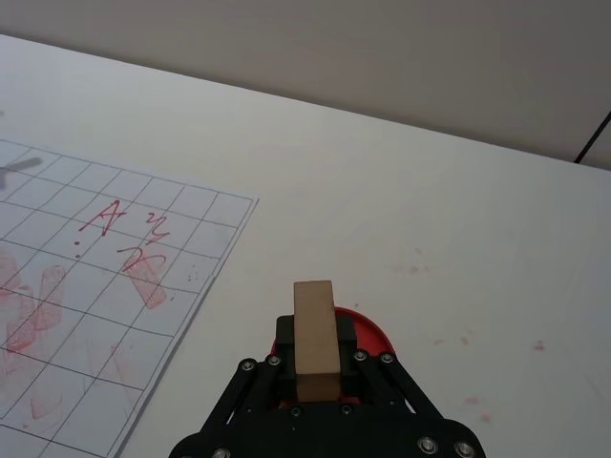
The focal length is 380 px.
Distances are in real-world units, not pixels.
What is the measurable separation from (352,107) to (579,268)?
9.37 inches

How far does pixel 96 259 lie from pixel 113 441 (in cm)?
10.7

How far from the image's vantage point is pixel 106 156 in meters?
0.294

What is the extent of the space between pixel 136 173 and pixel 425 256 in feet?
0.720

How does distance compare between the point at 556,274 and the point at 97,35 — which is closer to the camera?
the point at 556,274

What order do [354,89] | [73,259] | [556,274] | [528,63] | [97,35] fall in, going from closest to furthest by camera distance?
[73,259] < [556,274] < [528,63] < [354,89] < [97,35]

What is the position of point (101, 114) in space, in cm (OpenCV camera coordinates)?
(-18.0, -10.3, 33.2)

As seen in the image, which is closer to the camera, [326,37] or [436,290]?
[436,290]

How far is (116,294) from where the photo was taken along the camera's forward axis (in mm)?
210

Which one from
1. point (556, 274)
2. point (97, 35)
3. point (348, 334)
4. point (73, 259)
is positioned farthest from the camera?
point (97, 35)

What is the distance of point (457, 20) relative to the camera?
298mm

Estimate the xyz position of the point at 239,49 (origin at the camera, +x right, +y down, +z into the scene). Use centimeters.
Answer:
(-6.3, -17.6, 36.5)

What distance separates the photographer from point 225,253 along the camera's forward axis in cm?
23.9

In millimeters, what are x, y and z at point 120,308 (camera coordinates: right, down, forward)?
(-100, 43, 204)

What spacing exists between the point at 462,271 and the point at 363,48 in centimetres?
21.5

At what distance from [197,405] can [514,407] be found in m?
0.155

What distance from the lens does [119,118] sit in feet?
1.079

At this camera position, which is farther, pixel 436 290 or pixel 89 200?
pixel 89 200

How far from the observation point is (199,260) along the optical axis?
0.233 m

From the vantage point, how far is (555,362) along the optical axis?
0.206m

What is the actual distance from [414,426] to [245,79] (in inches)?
14.31

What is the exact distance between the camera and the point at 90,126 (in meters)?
0.318

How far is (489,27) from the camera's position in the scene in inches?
11.62
